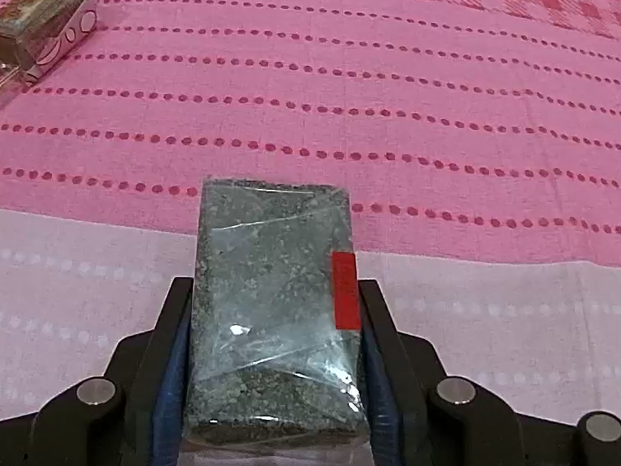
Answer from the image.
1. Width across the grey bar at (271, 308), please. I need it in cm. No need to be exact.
About 3 cm, judging by the image.
